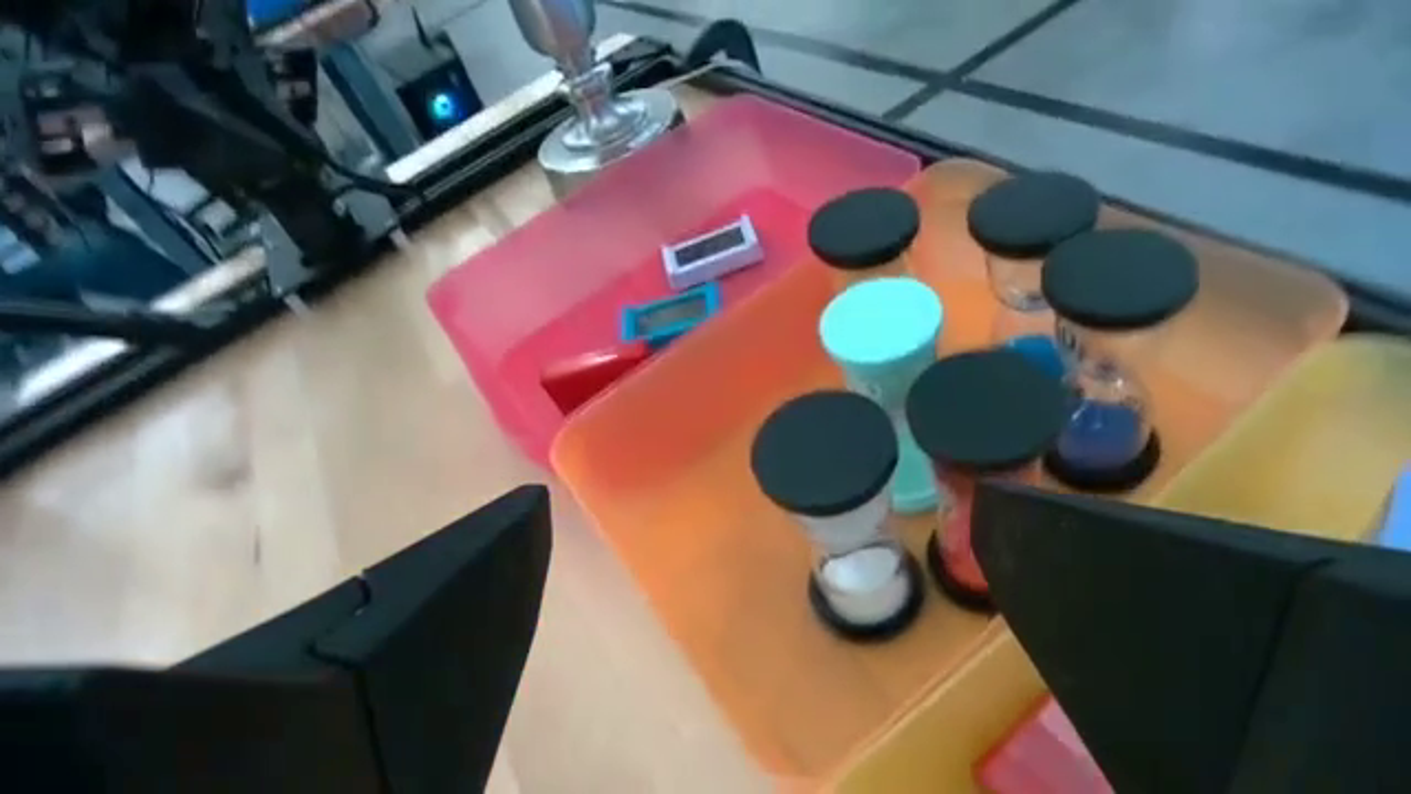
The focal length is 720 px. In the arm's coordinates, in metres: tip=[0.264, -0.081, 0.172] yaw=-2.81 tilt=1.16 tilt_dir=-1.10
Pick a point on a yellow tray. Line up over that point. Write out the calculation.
Yellow tray: pixel (1323, 442)
Where the gripper would land: (881, 766)
Gap right in the picture ≈ 0.170 m
Gap up in the picture ≈ 0.102 m
Picture right, in the arm's axes = (cos(yaw), sin(yaw)) = (cos(-2.81), sin(-2.81)) = (-0.946, -0.326)
Picture up, in the arm's axes = (-sin(yaw), cos(yaw)) = (0.326, -0.946)
Move = gap right × picture right + gap up × picture up = 0.170 × (-0.946, -0.326) + 0.102 × (0.326, -0.946) = (-0.128, -0.152) m
Goal = tip + move = (0.264, -0.081) + (-0.128, -0.152) = (0.136, -0.233) m
Length of the move = √((-0.128)² + (-0.152)²) = 0.199 m
Lined up before moving (within 0.02 m)? 0.199 ≥ 0.02, so no
